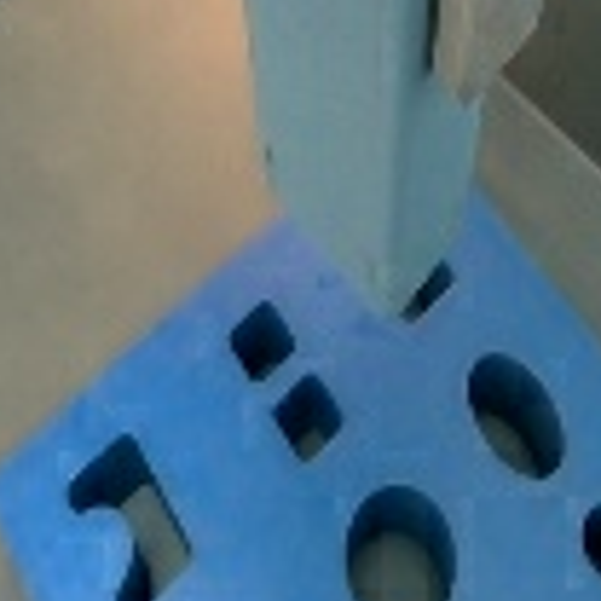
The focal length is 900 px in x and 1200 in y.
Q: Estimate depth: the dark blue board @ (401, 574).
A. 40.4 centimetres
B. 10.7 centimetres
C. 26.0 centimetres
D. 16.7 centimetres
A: A
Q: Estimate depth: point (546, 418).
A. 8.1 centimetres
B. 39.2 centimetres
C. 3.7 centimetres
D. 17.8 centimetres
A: B
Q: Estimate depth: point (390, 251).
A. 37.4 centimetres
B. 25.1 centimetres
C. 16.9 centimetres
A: C
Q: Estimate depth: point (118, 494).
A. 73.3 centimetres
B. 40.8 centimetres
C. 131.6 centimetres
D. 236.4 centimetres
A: B
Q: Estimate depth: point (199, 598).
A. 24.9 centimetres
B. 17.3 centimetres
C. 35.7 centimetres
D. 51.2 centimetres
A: C
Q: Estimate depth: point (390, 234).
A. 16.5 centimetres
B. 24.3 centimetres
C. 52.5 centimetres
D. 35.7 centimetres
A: A
